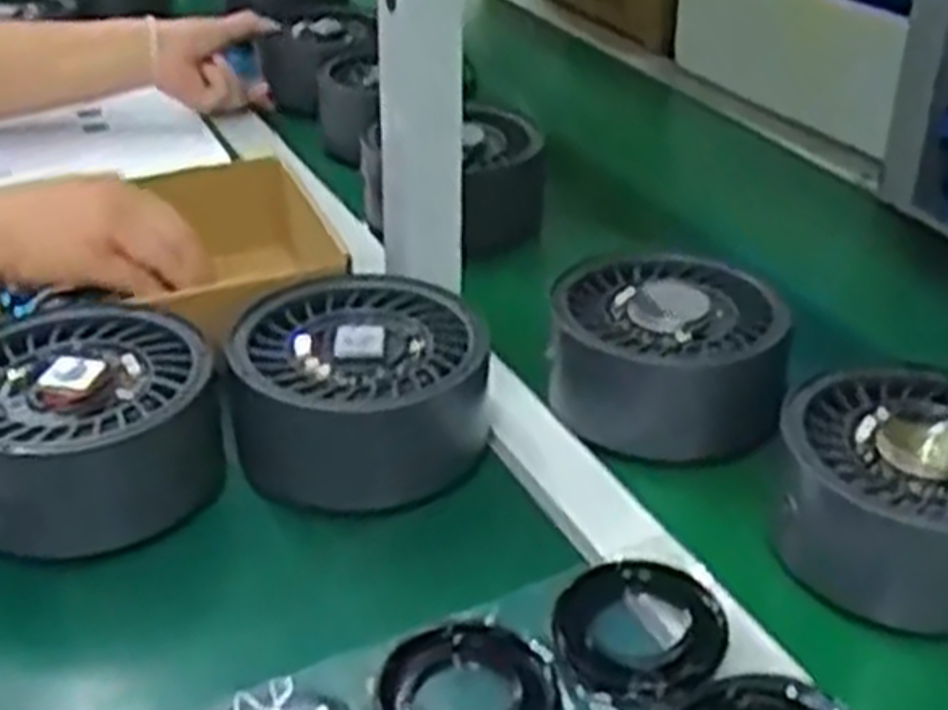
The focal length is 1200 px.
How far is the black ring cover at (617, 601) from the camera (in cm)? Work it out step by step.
Opposite edges: (551, 630), (728, 630)
Actual span ≈ 8.1 cm
Span in pixels = 728 - 551 = 177 px
Distance from the camera = focal length · actual span / span in pixels = 1200 · 8.1 / 177 = 54.9 cm
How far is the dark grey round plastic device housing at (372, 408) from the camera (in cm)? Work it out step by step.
Opposite edges: (226, 393), (486, 393)
Actual span ≈ 14.5 cm
Span in pixels = 486 - 226 = 260 px
Distance from the camera = focal length · actual span / span in pixels = 1200 · 14.5 / 260 = 66.9 cm
